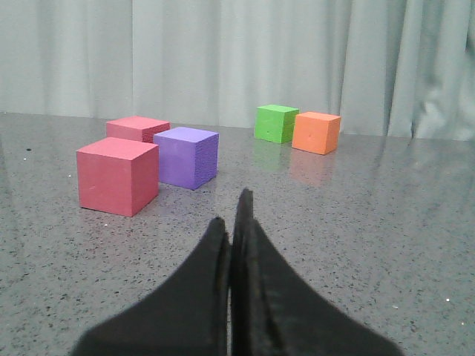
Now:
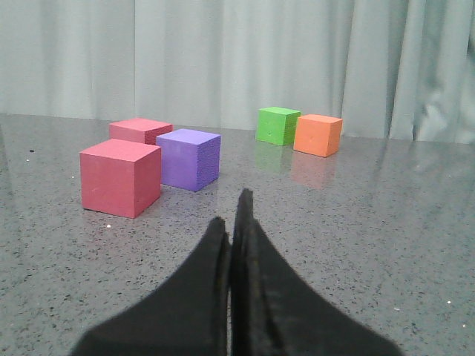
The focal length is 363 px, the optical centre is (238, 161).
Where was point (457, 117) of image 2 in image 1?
[455, 114]
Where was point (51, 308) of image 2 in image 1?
[48, 308]
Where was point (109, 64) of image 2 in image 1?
[106, 63]
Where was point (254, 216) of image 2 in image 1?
[254, 216]
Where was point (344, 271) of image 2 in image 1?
[343, 268]
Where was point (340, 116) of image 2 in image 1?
[338, 113]
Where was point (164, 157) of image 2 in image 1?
[161, 155]
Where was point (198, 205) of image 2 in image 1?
[196, 203]
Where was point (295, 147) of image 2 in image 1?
[293, 145]
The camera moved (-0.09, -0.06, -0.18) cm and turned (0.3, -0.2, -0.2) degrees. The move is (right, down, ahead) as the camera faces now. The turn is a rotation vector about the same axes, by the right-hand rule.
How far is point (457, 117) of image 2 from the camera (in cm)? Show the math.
Same point in image 1: (455, 114)
Lens distortion: small
With the camera's turn undone = (455, 114) rotated by (-0.3, 0.2, 0.2) degrees = (457, 117)
Disparity in x = 457 − 457 = 0 px, too small to triangulate
Depth by eye ≈ 78.7 cm
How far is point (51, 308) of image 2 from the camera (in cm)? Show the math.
Same point in image 1: (48, 308)
Lens distortion: small
With the camera's turn undone = (48, 308) rotated by (-0.3, 0.2, 0.2) degrees = (49, 309)
Disparity in x = 49 − 51 = -2 px, too small to triangulate
Depth by eye ≈ 23.9 cm
